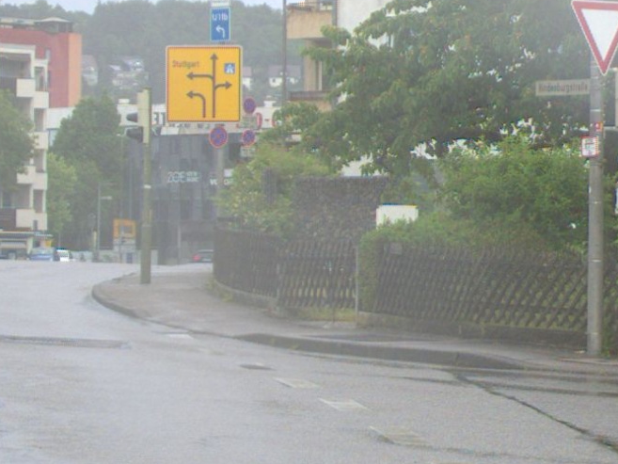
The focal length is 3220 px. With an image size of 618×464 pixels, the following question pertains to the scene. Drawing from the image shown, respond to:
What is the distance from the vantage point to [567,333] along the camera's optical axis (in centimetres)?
3296

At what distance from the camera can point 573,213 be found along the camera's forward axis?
36.5 m

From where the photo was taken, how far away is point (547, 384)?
90.2 feet

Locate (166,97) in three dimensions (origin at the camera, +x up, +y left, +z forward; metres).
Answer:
(2.12, 2.27, 51.40)

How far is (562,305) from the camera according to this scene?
3306 cm

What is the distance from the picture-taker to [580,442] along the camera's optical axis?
20.5 meters

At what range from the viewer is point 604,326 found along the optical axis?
32794 millimetres

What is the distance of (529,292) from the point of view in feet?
110

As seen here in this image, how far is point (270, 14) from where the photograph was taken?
62.7 m

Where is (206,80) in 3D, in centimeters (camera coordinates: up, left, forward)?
(292, 200, 6285)

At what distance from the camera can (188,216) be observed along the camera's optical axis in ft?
206
